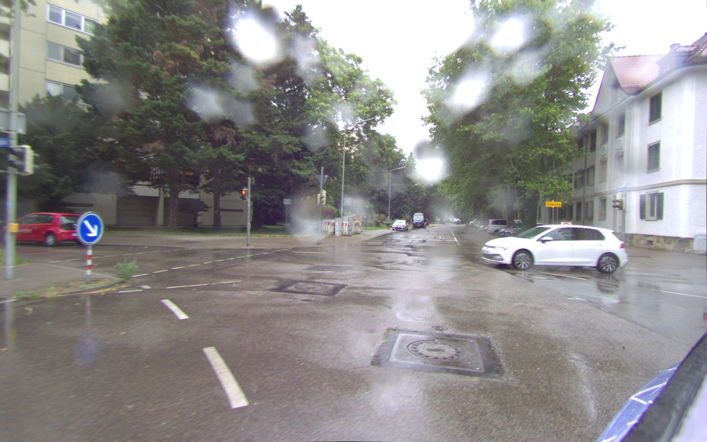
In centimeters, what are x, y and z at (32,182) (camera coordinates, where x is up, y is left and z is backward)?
(197, 1906, -2207)

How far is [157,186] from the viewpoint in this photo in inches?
1103

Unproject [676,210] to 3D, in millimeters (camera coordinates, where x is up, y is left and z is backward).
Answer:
(366, -18519, -20629)

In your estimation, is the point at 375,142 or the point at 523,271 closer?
the point at 523,271

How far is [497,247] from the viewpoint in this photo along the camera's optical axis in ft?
38.9

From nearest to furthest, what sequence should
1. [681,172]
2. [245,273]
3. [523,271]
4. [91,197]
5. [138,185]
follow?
[245,273] → [523,271] → [681,172] → [91,197] → [138,185]

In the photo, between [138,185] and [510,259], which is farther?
[138,185]

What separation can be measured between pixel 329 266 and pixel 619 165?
1042 inches

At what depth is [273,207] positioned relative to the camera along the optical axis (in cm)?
4292

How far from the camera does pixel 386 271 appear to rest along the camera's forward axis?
10.2m

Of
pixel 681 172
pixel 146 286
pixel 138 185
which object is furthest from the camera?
pixel 138 185

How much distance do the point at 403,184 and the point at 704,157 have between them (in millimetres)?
53454

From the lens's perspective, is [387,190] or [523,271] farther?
[387,190]

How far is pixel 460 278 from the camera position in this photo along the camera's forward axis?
919 cm

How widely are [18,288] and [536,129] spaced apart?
28.3 metres

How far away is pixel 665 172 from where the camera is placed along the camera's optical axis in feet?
71.6

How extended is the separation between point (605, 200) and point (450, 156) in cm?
1629

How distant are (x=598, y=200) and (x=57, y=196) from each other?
136 feet

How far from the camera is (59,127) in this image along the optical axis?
77.8ft

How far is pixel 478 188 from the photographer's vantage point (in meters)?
55.1

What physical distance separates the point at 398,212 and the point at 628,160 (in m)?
47.3

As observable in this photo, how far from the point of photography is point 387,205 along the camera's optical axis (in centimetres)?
7158

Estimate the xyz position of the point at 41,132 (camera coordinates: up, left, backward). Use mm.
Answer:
(4920, 18726, -22265)
